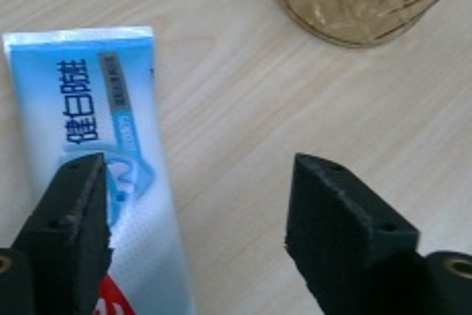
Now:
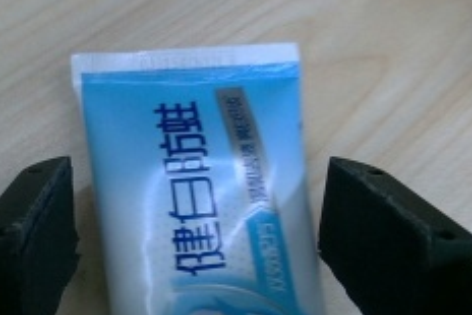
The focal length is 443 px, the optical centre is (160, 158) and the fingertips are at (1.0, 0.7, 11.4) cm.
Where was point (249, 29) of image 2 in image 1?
[123, 22]
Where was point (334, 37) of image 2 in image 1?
[180, 26]
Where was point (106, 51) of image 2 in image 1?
[27, 31]
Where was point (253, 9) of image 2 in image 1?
[126, 10]
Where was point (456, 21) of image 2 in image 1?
[258, 16]
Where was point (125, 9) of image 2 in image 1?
[40, 11]
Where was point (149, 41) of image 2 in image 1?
[57, 30]
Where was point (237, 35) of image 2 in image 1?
[114, 24]
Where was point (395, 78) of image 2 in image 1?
[220, 49]
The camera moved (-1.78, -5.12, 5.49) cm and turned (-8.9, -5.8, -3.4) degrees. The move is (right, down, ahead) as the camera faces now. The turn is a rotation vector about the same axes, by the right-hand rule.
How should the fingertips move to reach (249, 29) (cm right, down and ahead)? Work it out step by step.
Same point in image 1: (123, 22)
Lens distortion: small
Corrected for the turn = (123, 22) rotated by (8.9, 5.8, 3.4) degrees = (178, -58)
Parallax in y = -58 - 29 = -87 px
Pixels from centre = -58 - 158 = -216 px
Depth = (focal length × move down - pixels from centre × move ahead) / parallax = (443 × (-5.12) - (-216) × 5.49) / (-87) = (-2268.16 - (-1185.84)) / (-87) = -1082.32 / (-87) = 12.4 cm
Right of the camera = (x - centre x) × depth / focal length = (249 - 160) × 12.4 / 443 = 2.5 cm
Down from the camera = (y - centre y) × depth / focal length = (29 - 158) × 12.4 / 443 = -3.6 cm
From the fingertips = (right, down, depth) - fingertips = (2.5, -3.6, 12.4) - (1.0, 0.7, 11.4) = (1.5, -4.3, 1.0) cm
Between the fingers? no
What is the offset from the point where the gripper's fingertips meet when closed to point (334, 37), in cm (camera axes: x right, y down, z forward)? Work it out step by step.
Same point in image 1: (180, 26)
Lens distortion: small
Corrected for the turn = (180, 26) rotated by (8.9, 5.8, 3.4) degrees = (239, -52)
Parallax in x = 239 - 334 = -95 px
Pixels from centre = 239 - 160 = 79 px
Depth = (focal length × move right - pixels from centre × move ahead) / parallax = (443 × (-1.78) - 79 × 5.49) / (-95) = (-788.54 - 433.71) / (-95) = -1222.25 / (-95) = 12.9 cm
Right of the camera = (x - centre x) × depth / focal length = (334 - 160) × 12.9 / 443 = 5.1 cm
Down from the camera = (y - centre y) × depth / focal length = (37 - 158) × 12.9 / 443 = -3.5 cm
From the fingertips = (right, down, depth) - fingertips = (5.1, -3.5, 12.9) - (1.0, 0.7, 11.4) = (4.1, -4.2, 1.5) cm
Between the fingers? no
